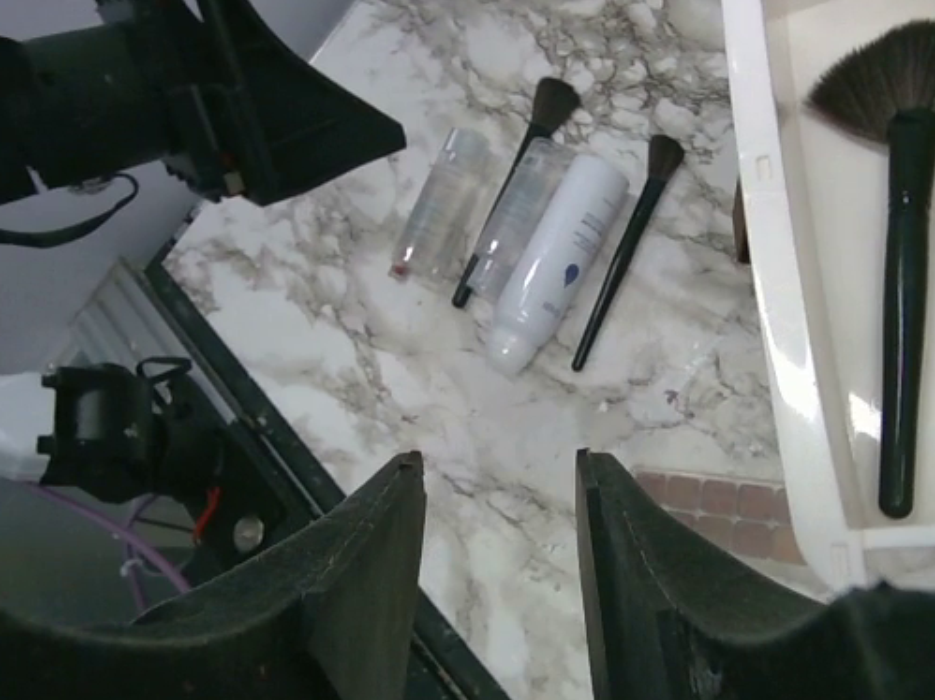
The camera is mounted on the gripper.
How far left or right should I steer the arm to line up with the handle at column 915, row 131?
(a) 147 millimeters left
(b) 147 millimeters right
b
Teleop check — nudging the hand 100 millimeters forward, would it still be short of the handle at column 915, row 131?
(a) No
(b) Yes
b
